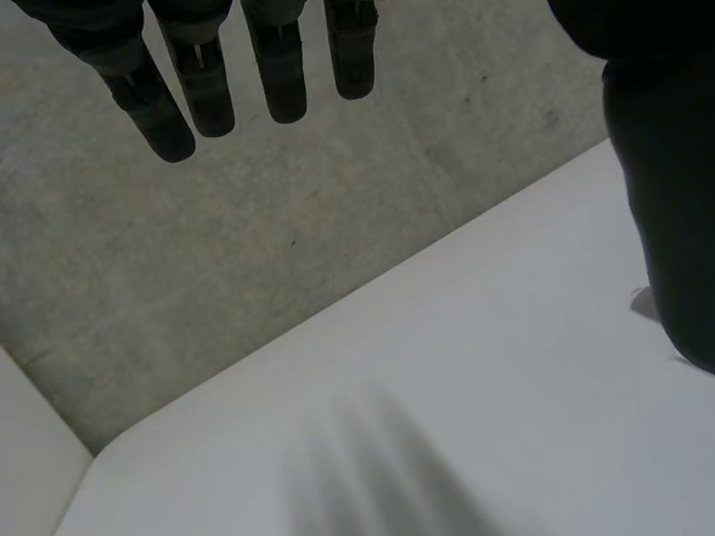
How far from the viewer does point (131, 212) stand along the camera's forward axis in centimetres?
58.6

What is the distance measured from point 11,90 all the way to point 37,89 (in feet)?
0.083

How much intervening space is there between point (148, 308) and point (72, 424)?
178 millimetres

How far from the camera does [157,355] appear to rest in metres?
0.618

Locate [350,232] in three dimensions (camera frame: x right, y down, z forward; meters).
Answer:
(-0.009, -0.048, 0.657)

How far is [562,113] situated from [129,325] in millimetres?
676

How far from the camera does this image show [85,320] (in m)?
0.591

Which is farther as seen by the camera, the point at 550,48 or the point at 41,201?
the point at 550,48

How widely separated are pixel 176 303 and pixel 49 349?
0.160 meters

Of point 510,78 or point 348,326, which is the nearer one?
point 348,326

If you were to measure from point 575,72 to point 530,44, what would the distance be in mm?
85

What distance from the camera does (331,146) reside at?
0.634m

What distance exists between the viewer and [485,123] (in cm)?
68.2

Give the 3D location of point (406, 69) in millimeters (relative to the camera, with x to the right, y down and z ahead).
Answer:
(66, -266, 643)

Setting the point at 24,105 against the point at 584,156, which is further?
the point at 584,156

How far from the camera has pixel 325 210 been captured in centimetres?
64.4

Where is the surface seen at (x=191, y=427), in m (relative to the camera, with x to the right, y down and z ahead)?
(-0.183, 0.176, 0.524)

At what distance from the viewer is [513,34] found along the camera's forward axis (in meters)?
0.673

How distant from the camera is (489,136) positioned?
686 mm

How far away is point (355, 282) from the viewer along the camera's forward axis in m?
0.668

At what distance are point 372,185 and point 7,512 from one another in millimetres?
527
